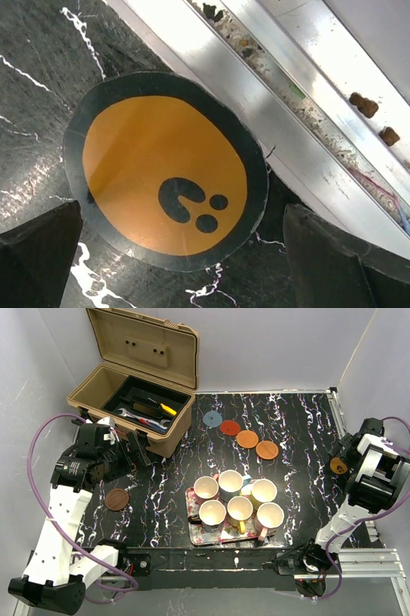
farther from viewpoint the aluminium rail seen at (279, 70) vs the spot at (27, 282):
aluminium rail seen at (279, 70)
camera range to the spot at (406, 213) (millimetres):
176
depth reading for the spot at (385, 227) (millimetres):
168
